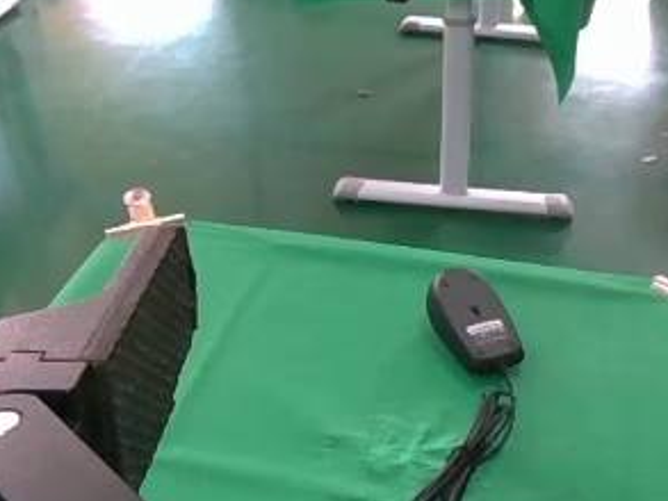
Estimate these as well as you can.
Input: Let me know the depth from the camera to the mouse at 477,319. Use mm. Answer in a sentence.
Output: Looking through the camera, the mouse at 477,319 is about 818 mm away.
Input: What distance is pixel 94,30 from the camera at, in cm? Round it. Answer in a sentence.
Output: The range from the camera to pixel 94,30 is 279 cm.
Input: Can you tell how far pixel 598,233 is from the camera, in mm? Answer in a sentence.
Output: Pixel 598,233 appears at a camera distance of 1939 mm.
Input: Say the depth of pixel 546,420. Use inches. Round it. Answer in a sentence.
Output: The range from the camera to pixel 546,420 is 30 in.
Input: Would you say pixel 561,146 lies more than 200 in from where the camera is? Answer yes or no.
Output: no
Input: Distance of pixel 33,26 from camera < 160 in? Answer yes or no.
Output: yes
